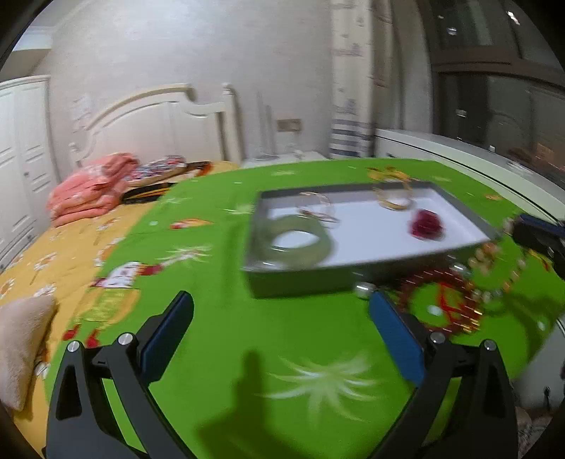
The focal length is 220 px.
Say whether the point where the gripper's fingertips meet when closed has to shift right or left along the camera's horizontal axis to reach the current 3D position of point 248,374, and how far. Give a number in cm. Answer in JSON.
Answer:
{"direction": "left", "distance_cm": 2.2}

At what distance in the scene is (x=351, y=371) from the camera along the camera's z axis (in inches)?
4.62

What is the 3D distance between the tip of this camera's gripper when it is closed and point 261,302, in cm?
5.8

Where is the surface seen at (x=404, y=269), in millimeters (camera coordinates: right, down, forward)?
(107, 33, 167)

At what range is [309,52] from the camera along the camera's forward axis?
110.5 cm

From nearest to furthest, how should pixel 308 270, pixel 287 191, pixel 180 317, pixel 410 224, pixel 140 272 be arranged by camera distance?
pixel 180 317
pixel 308 270
pixel 140 272
pixel 410 224
pixel 287 191

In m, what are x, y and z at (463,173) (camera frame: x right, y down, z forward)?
(0.524, -0.169, 0.448)

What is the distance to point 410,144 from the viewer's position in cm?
69.4

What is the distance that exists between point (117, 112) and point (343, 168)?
66.35 inches

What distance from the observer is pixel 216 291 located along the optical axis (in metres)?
0.193

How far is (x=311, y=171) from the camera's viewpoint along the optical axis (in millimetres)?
486

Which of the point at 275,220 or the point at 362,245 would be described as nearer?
the point at 362,245

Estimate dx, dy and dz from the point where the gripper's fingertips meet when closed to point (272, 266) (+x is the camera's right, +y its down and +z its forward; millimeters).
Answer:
(-9, 0, 84)

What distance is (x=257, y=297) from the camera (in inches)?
7.25

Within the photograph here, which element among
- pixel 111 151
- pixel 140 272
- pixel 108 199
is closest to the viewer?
pixel 140 272

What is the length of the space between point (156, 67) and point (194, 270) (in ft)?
5.524

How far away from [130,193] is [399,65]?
1.624m

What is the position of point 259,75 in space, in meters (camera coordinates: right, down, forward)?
(-0.148, -1.046, 1.177)

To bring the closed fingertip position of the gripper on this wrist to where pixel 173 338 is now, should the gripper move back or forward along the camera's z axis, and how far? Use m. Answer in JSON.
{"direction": "back", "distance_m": 0.048}

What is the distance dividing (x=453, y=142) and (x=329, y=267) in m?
0.923

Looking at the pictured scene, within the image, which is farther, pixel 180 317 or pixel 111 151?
pixel 111 151

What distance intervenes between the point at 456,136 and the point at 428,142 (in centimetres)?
57.5

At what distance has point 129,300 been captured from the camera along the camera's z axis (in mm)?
184

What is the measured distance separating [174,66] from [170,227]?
149.0cm

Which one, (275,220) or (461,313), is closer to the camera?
(461,313)

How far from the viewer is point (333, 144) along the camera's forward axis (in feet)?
3.903

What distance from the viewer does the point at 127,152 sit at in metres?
1.275
